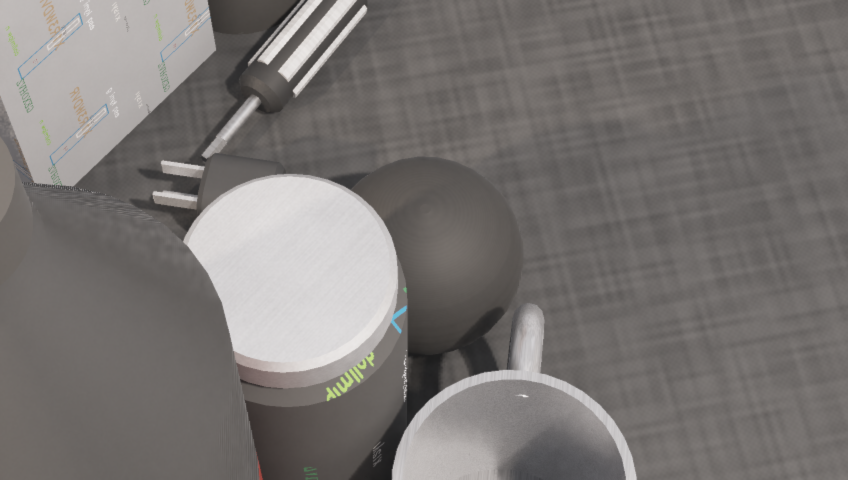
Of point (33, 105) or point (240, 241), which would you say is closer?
point (240, 241)

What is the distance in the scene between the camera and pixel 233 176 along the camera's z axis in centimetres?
61.1

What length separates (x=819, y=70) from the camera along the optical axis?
2.197 feet

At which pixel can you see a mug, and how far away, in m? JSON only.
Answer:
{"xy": [514, 424], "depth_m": 0.553}

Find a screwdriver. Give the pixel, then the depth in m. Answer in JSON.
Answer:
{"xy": [290, 59], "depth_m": 0.646}

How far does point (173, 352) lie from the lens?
0.34m

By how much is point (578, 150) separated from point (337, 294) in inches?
8.22

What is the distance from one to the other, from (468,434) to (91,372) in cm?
24.7

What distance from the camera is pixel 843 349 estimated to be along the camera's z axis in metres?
0.62

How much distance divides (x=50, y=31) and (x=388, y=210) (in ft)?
0.41

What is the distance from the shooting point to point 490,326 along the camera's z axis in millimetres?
585

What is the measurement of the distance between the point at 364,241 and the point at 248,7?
21.2 cm

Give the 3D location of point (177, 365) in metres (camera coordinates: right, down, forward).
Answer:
(-0.048, 0.025, 0.342)

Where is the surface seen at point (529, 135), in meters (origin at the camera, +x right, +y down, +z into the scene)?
(0.040, -0.039, 0.655)

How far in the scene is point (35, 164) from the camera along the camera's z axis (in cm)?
61.1

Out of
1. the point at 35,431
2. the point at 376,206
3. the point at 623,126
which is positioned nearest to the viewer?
the point at 35,431

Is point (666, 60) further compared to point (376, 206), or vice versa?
point (666, 60)

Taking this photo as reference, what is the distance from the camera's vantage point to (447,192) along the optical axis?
1.864 feet

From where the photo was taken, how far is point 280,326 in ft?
1.51
